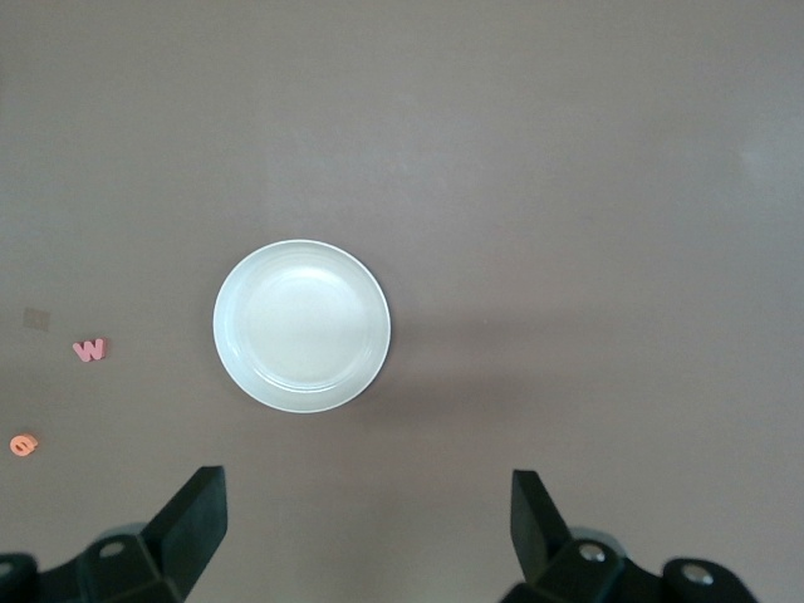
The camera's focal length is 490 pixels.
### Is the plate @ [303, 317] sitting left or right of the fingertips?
To center on the plate, the arm must translate left.

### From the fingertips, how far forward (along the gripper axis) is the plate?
Depth-wise, along the approach, the plate lies in front of the fingers by 40 cm.

